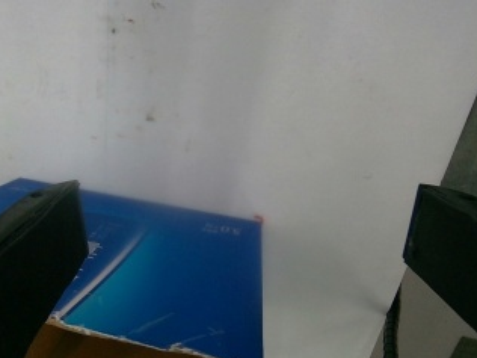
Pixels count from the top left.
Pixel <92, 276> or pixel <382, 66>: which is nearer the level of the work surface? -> The one that's lower is pixel <382, 66>.
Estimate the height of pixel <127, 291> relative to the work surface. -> Relative to the work surface, the height of pixel <127, 291> is 130 millimeters.
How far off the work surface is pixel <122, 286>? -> Pixel <122, 286> is 126 millimeters above the work surface.
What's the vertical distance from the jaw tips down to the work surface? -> To bring its tips level with the work surface, the hand must descend 181 millimeters.
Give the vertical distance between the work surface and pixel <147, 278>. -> Relative to the work surface, the height of pixel <147, 278> is 115 millimeters.
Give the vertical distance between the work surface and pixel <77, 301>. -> Pixel <77, 301> is 146 millimeters above the work surface.
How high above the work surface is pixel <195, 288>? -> Relative to the work surface, the height of pixel <195, 288> is 115 millimeters.
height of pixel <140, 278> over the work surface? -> Relative to the work surface, the height of pixel <140, 278> is 116 millimeters.
